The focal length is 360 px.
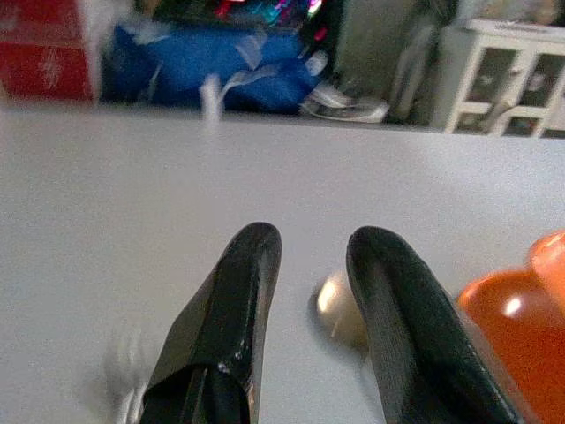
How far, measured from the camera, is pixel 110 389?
19.3 centimetres

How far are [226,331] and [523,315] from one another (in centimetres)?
28.3

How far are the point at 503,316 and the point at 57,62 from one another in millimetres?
710

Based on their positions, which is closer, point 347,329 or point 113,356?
point 113,356

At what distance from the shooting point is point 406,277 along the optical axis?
7.3 cm

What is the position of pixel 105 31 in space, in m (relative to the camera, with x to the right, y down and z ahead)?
(-0.318, -0.318, 0.624)

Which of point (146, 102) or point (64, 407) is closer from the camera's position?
point (64, 407)

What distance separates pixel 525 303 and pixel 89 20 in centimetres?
70.4

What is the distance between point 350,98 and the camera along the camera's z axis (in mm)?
813

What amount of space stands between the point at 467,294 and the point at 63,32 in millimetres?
678

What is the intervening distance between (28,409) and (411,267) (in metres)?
0.210

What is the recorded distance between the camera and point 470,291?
267 millimetres

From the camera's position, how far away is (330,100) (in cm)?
76.3

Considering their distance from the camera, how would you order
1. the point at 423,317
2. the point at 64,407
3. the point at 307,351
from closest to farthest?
the point at 423,317
the point at 64,407
the point at 307,351

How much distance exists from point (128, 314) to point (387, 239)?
0.684 ft

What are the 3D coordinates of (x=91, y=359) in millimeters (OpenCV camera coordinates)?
(-114, 86, 207)

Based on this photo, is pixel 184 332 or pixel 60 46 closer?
pixel 184 332

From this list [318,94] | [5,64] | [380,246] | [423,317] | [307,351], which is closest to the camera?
[423,317]

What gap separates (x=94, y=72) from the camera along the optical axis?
2.003 feet

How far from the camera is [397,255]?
0.263ft

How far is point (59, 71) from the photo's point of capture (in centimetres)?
59.5

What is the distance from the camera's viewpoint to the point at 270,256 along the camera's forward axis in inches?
3.66

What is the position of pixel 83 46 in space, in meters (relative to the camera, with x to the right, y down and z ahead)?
(-0.335, -0.273, 0.585)
